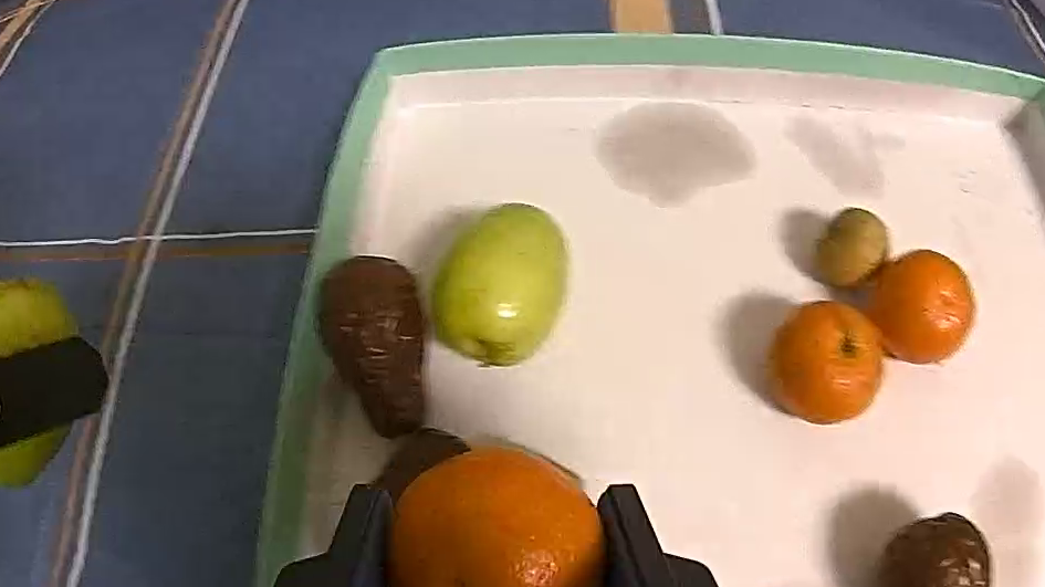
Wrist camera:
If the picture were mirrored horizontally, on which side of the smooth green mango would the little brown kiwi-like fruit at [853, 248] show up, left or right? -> left
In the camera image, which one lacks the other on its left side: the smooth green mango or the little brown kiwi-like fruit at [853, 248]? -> the smooth green mango
